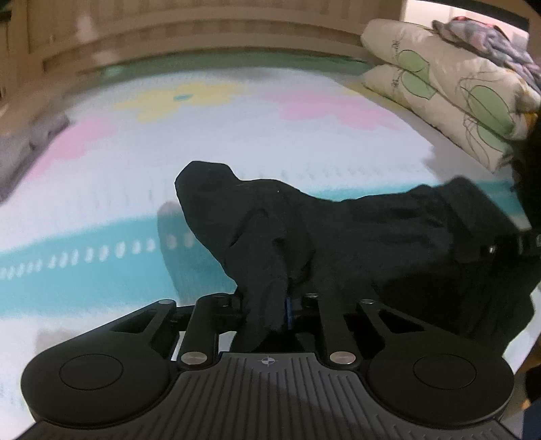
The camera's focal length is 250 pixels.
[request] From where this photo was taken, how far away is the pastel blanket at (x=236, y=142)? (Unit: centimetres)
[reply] ~37.6cm
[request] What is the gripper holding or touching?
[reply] A dark piece of fabric
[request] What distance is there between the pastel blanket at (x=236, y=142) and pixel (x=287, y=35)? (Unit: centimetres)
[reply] ~99.3cm
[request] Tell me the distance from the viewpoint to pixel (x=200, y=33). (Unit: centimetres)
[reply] ~87.0cm
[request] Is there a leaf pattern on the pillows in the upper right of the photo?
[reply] Yes, the pillows have a green leaf pattern.
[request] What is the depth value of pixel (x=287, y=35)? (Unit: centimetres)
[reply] ~95.6cm
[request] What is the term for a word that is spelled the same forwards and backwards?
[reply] A palindrome
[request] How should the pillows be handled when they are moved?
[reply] Each pillow should be grasped gently but securely by its edge and lifted one at a time.
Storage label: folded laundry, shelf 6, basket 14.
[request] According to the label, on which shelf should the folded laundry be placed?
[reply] Shelf 6
